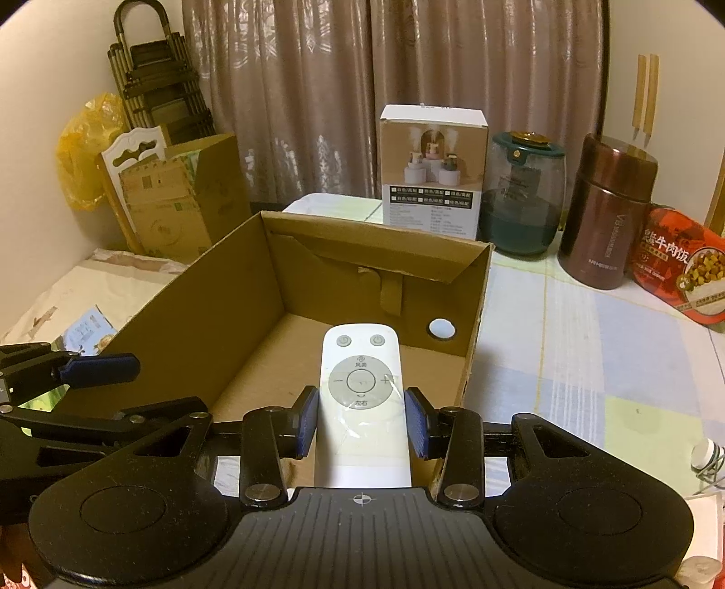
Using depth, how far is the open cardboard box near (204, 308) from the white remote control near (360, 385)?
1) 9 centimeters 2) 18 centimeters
2
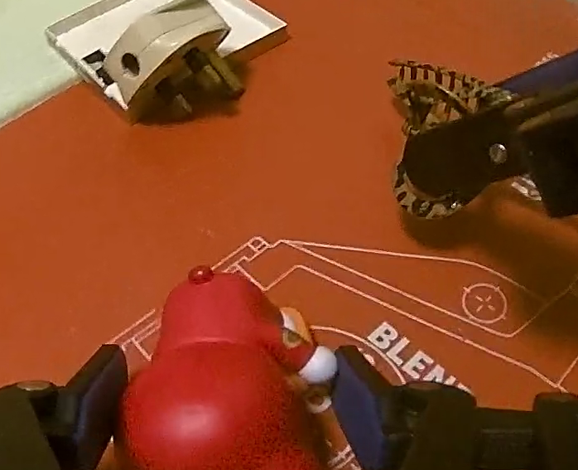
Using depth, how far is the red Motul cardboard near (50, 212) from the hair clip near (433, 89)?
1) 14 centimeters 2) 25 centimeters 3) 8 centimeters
1
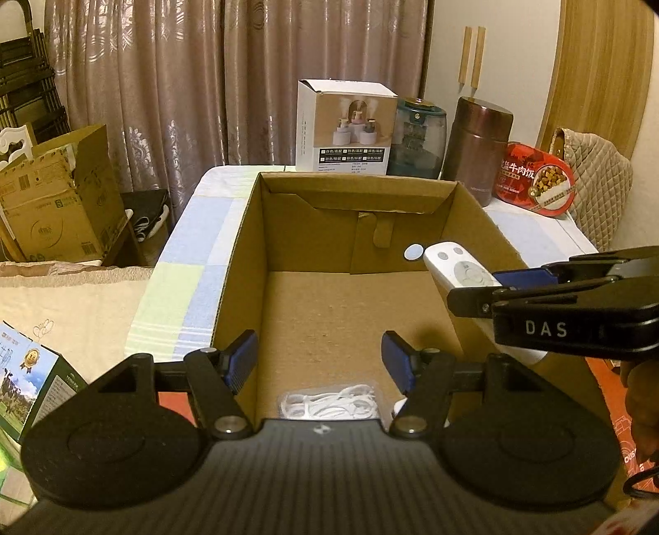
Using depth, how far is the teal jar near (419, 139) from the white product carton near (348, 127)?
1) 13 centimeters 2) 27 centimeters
1
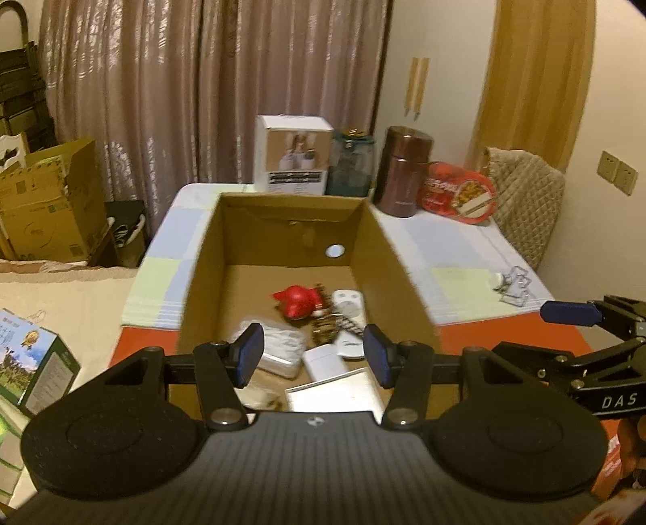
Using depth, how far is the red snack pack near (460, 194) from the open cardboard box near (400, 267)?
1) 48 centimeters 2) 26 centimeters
1
